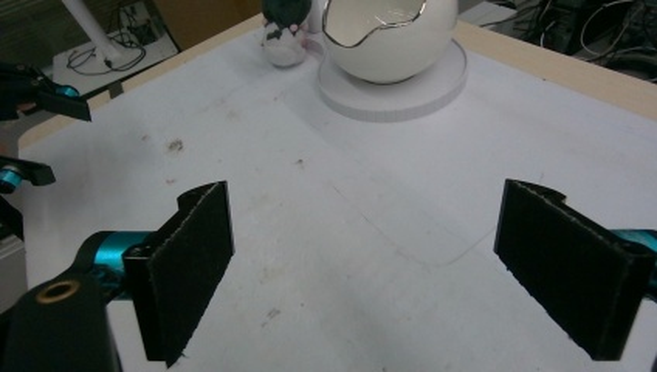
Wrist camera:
foreground pick, pixel (138, 351) vs pixel (340, 78)	Pixel (138, 351).
sensor-to-pixel (216, 39) distance	23 in.
distance camera to pixel (324, 349)	8 in.
pixel (496, 157) camera distance	11 in.
distance camera to pixel (632, 106)	12 in.
